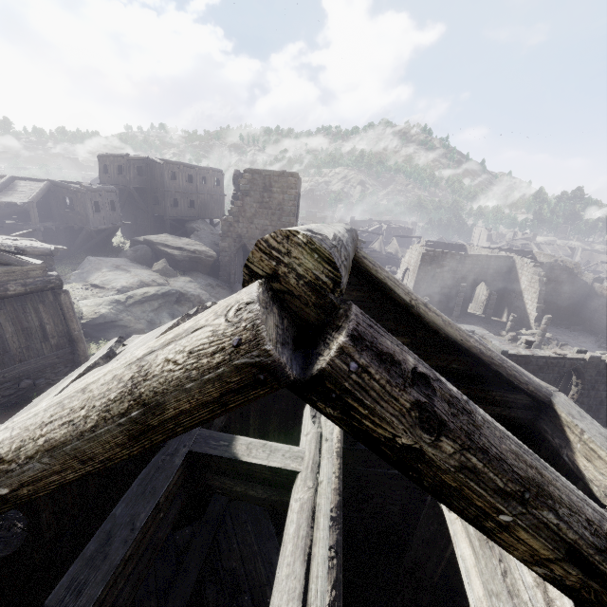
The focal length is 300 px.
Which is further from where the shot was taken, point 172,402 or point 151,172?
point 151,172

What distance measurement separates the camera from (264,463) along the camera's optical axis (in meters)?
4.00

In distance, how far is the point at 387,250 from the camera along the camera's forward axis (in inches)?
2180

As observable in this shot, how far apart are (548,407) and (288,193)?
70.5ft

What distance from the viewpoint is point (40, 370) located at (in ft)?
31.3

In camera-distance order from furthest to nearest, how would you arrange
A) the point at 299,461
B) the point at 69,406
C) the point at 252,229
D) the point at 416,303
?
the point at 252,229 > the point at 416,303 > the point at 299,461 > the point at 69,406

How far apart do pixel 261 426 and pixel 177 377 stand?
265 inches

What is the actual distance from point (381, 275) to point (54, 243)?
27730 millimetres

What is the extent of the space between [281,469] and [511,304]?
36.7 m

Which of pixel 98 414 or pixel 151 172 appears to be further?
pixel 151 172

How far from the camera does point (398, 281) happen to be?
5809 mm

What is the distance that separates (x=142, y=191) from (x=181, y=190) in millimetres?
4041

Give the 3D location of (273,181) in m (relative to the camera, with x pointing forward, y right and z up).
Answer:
(23.52, -2.31, 9.44)

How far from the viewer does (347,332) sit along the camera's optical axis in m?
1.09

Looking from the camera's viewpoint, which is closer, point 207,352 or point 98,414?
point 207,352

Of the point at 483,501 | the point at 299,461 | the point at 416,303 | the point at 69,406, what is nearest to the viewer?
the point at 483,501

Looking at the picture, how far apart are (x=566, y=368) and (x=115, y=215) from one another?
111 feet

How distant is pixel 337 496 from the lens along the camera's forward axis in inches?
144

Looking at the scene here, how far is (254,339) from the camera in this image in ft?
3.45

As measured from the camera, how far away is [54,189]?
22.4 m

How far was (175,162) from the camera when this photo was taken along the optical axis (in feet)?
106

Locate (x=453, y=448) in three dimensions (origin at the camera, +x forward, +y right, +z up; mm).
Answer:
(1146, 567, -546)

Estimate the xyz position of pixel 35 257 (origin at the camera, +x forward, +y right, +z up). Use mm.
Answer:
(13570, -11980, 2057)
